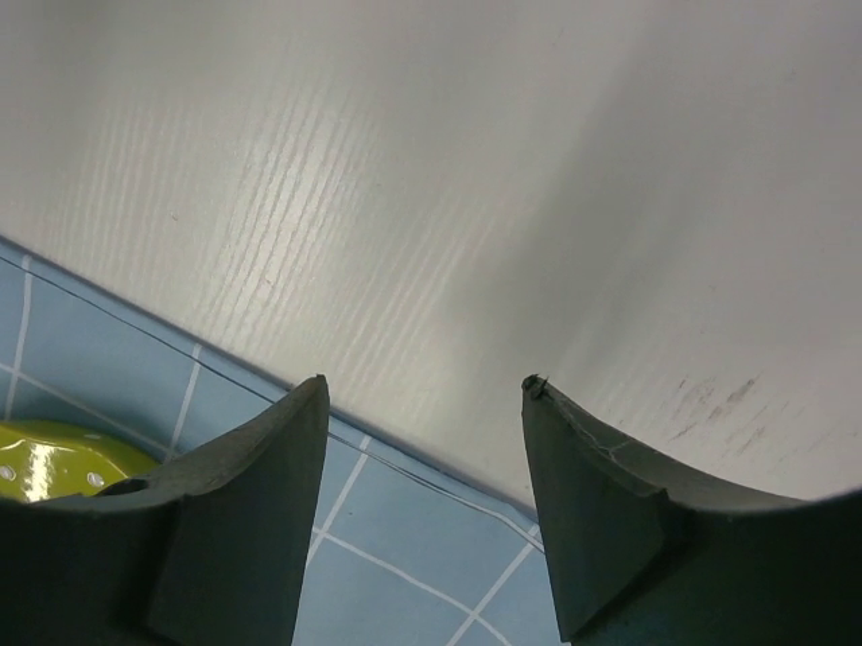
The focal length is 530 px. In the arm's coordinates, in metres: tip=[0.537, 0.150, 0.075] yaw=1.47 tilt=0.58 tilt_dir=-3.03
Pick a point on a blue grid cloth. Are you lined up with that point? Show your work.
Blue grid cloth: pixel (404, 539)
Spot straight below the gripper: (445, 320)
Offset right in the picture ~ -0.017 m
Offset up in the picture ~ -0.106 m
Picture right, in the arm's axes = (cos(yaw), sin(yaw)) = (cos(1.47), sin(1.47)) = (0.101, 0.995)
Picture up, in the arm's axes = (-sin(yaw), cos(yaw)) = (-0.995, 0.101)
Move = offset right * picture right + offset up * picture up = -0.017 * (0.101, 0.995) + (-0.106) * (-0.995, 0.101) = (0.104, -0.028) m
Target = tip + move = (0.537, 0.150) + (0.104, -0.028) = (0.641, 0.122) m
Distance to move = sqrt(0.104**2 + (-0.028)**2) = 0.108 m
Lined up (within 0.02 m)? 0.108 >= 0.02, so no
